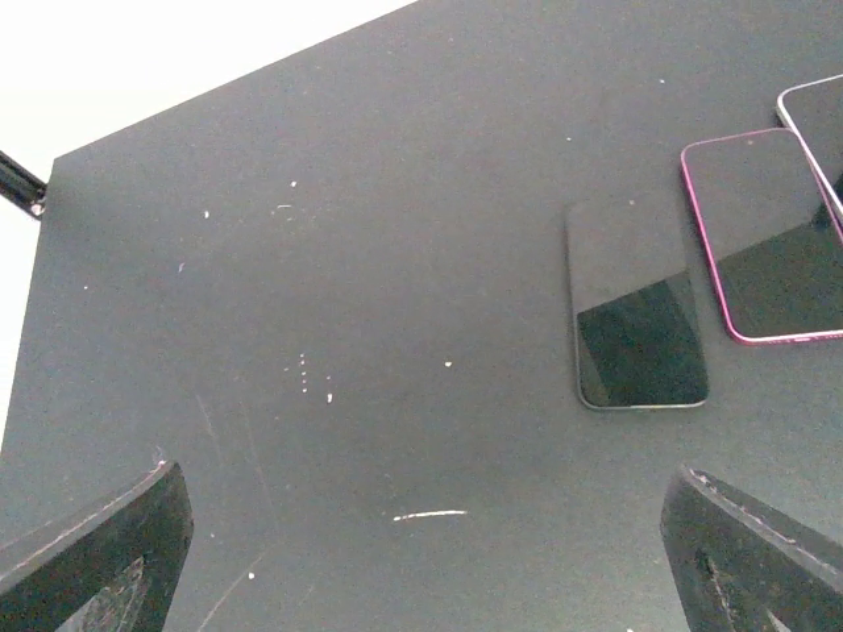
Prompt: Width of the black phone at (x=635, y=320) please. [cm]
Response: About 7.0 centimeters.

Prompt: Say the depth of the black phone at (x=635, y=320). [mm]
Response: About 312 millimeters.

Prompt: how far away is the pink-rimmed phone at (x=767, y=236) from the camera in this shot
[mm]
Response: About 309 millimeters.

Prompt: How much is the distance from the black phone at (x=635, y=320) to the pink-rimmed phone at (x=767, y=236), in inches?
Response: About 3.7 inches.

